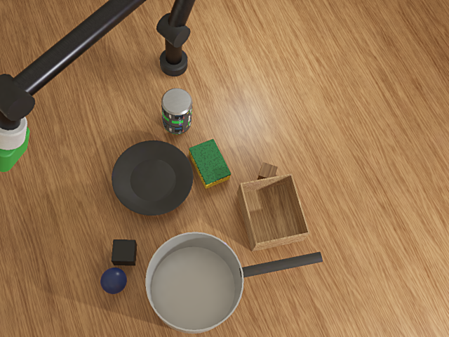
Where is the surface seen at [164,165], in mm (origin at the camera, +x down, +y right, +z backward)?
(-8, -148, -1189)

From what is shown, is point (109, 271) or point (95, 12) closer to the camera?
point (95, 12)

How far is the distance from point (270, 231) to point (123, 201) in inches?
13.98

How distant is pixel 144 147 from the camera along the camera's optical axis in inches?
46.76

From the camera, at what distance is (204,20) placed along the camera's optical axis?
137.3 centimetres

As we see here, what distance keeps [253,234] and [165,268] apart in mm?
215

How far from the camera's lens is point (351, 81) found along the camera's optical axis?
133.9cm

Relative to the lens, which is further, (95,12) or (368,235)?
(368,235)

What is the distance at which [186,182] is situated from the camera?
1.162 metres

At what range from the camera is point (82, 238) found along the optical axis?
3.631 ft

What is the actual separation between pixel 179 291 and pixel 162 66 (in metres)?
0.581

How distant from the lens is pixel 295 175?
47.84 inches

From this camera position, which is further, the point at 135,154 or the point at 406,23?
the point at 406,23

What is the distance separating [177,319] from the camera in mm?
1054

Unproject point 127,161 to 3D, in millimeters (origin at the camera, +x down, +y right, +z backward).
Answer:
(-18, -237, -1173)

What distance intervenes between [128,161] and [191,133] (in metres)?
0.178

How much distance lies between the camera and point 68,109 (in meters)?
1.228
